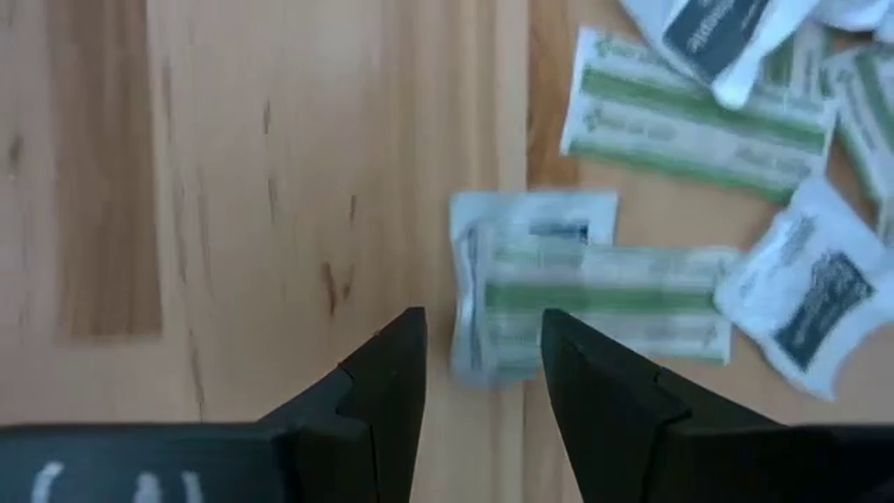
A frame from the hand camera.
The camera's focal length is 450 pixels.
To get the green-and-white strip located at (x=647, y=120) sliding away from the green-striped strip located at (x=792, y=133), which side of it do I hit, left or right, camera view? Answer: Right.
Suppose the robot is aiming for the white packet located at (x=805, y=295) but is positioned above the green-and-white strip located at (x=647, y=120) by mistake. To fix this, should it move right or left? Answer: Right.
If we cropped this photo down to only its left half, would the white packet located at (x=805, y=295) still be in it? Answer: No.
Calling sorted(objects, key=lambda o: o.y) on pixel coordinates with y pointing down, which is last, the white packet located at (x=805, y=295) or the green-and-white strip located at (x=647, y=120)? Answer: The white packet.
